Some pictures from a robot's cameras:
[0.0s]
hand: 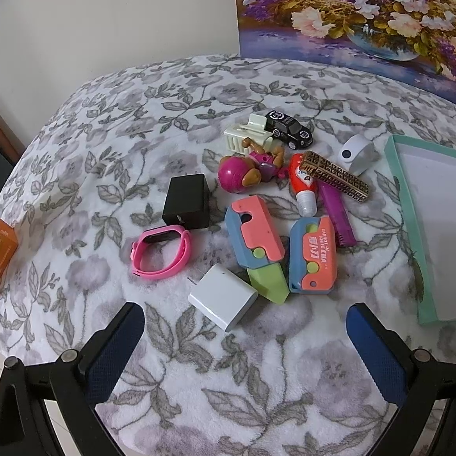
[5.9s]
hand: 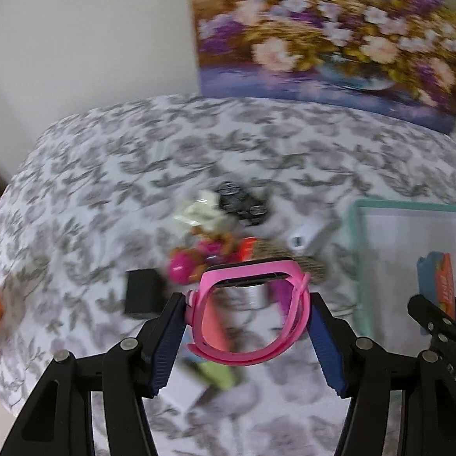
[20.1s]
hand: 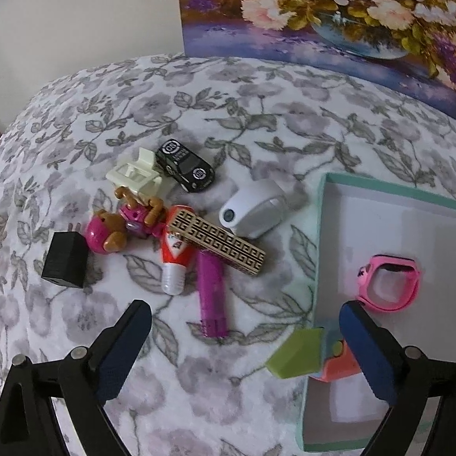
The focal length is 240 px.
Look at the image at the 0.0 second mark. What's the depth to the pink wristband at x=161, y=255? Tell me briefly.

Roughly 23 centimeters from the viewpoint.

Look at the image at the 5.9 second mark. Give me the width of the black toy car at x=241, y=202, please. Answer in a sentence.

I'd estimate 4 centimeters.

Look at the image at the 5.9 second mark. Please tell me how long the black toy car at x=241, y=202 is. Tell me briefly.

Approximately 7 centimeters.

